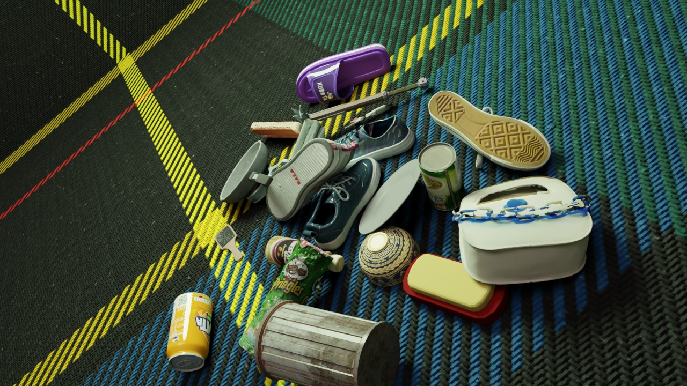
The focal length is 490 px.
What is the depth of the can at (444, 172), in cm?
87.8
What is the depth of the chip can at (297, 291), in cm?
89.3
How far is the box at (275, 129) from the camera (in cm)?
129.9
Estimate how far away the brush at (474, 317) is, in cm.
78.6
